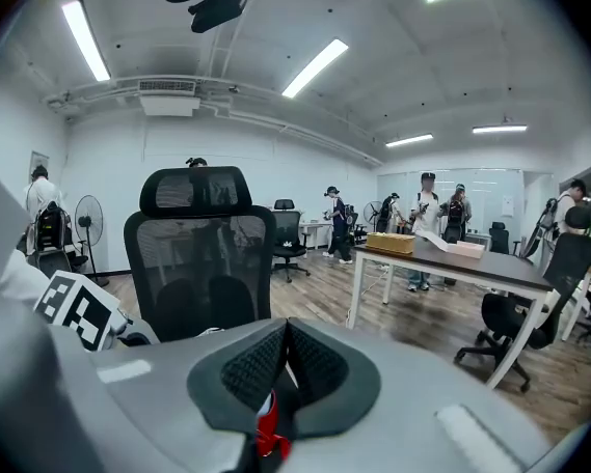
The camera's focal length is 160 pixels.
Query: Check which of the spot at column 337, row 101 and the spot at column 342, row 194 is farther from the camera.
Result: the spot at column 342, row 194
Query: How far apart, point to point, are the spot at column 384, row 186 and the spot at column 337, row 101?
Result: 3.13 meters
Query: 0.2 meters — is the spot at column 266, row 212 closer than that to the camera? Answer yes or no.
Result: no
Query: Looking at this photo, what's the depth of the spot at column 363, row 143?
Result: 4.47 meters
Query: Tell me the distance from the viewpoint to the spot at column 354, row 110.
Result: 3.36 meters
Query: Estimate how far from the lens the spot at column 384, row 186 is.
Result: 4.87 meters
